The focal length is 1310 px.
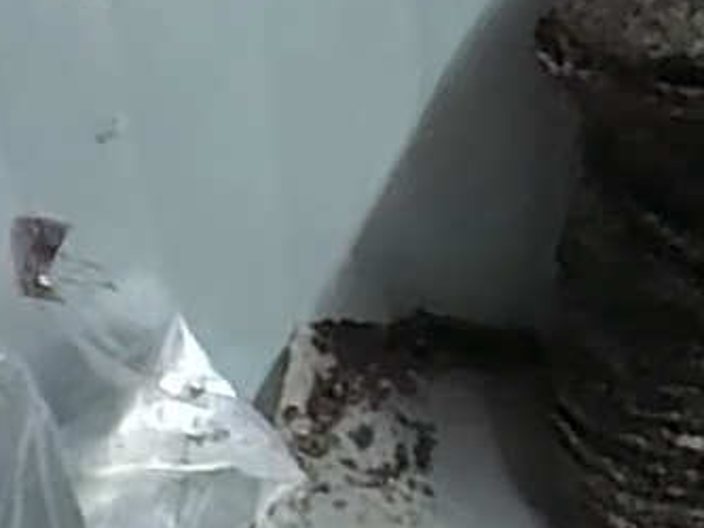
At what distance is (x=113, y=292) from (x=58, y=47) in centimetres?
23.3

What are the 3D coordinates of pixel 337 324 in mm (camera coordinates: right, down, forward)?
(-12, 50, 1084)

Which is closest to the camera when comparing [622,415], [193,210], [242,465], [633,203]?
[633,203]

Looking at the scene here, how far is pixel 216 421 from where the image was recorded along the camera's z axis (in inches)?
37.14

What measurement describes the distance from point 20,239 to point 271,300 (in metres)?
0.210

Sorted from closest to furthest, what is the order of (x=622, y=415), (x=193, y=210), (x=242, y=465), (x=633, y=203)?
(x=633, y=203) < (x=622, y=415) < (x=242, y=465) < (x=193, y=210)

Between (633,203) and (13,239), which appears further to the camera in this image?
(13,239)

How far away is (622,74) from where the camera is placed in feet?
2.111

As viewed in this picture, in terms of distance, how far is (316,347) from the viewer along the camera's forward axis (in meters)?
1.065

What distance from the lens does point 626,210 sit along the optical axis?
731 mm

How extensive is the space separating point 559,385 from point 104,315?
0.407m

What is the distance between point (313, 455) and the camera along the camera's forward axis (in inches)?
38.44

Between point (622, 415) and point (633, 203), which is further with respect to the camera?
point (622, 415)

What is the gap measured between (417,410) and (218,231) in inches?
8.70

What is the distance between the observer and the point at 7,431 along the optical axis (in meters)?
0.673

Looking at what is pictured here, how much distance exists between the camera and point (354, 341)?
106.2 cm

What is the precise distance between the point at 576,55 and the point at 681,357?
0.213m

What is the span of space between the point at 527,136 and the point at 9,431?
0.374 metres

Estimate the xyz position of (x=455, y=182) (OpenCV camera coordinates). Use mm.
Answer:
(76, -60, 963)

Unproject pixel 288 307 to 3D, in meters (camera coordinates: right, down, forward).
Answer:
(-0.054, 0.037, 1.121)

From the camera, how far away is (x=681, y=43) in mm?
619

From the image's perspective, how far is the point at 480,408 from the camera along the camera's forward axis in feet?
3.098

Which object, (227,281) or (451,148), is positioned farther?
(227,281)
